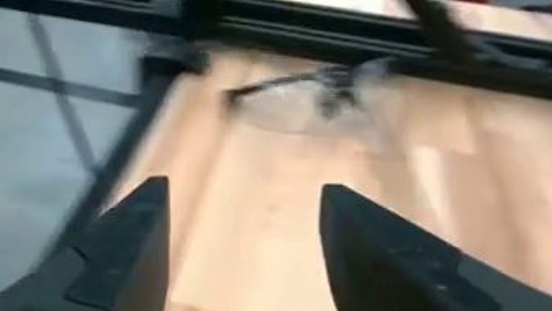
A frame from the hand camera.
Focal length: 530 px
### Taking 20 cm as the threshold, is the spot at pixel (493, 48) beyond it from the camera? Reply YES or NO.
YES.

